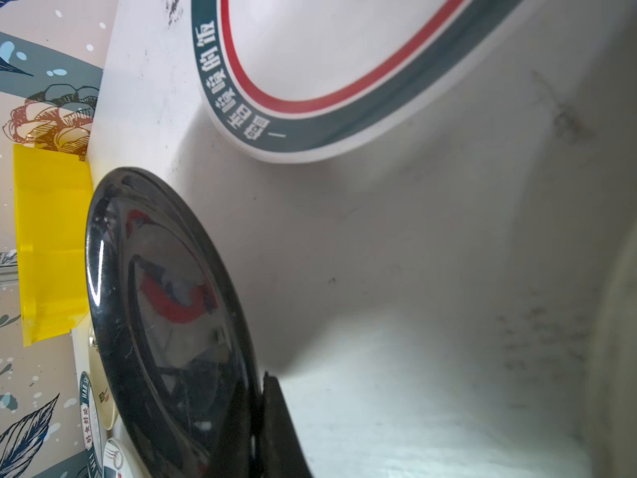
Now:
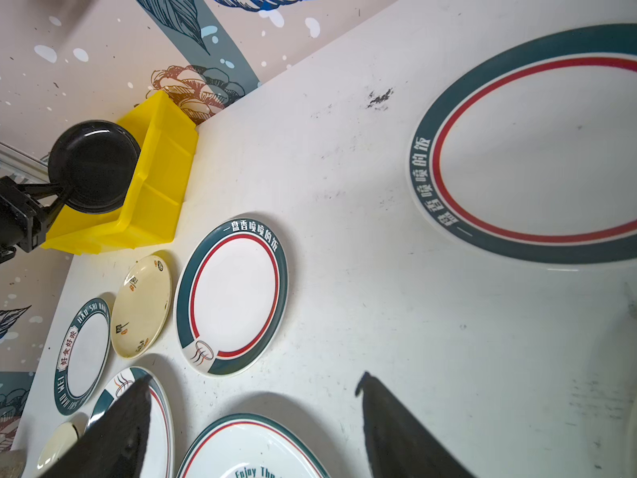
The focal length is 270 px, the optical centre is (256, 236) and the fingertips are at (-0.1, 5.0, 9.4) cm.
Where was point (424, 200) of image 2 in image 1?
[227, 116]
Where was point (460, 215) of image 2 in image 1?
[273, 111]
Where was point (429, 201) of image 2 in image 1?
[234, 113]
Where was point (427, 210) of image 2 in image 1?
[230, 130]
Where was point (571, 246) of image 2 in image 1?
[406, 65]
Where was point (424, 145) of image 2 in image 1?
[209, 33]
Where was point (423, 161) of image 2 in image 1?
[216, 58]
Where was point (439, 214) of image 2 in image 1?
[246, 127]
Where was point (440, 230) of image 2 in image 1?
[248, 150]
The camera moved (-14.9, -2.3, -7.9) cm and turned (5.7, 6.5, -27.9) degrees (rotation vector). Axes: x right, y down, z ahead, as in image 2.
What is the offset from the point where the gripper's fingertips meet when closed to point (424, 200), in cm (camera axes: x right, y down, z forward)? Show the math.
Same point in image 1: (227, 116)
Lens distortion: small
Corrected for the turn = (227, 116) rotated by (-5.7, -6.5, 27.9) degrees = (250, 139)
Shift in x = 250 - 424 = -174 px
Pixels from centre = 250 - 256 = -6 px
Depth = (focal length × move right - pixels from centre × move ahead) / shift = (270 × (-14.9) - (-6) × (-7.9)) / (-174) = (-4023 - 47.4) / (-174) = -4070.4 / (-174) = 23.4 cm
Right of the camera ≈ 14.6 cm
Down from the camera ≈ -2.9 cm
From the fingertips = (right, down, depth) - fingertips = (14.6, -2.9, 23.4) - (-0.1, 5.0, 9.4) = (14.7, -7.9, 14.0) cm
Would closing now pinch that exact spot? no
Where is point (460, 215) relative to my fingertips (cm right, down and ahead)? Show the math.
Same point in image 1: (273, 111)
Lens distortion: small
Corrected for the turn = (273, 111) rotated by (-5.7, -6.5, 27.9) degrees = (291, 157)
Shift in x = 291 - 460 = -169 px
Pixels from centre = 291 - 256 = 35 px
Depth = (focal length × move right - pixels from centre × move ahead) / shift = (270 × (-14.9) - 35 × (-7.9)) / (-169) = (-4023 - (-276.5)) / (-169) = -3746.5 / (-169) = 22.2 cm
Right of the camera = (x - centre x) × depth / focal length = (460 - 256) × 22.2 / 270 = 16.8 cm
Down from the camera = (y - centre y) × depth / focal length = (215 - 236) × 22.2 / 270 = -1.7 cm
From the fingertips = (right, down, depth) - fingertips = (16.8, -1.7, 22.2) - (-0.1, 5.0, 9.4) = (16.9, -6.7, 12.8) cm
Would closing now pinch that exact spot? no
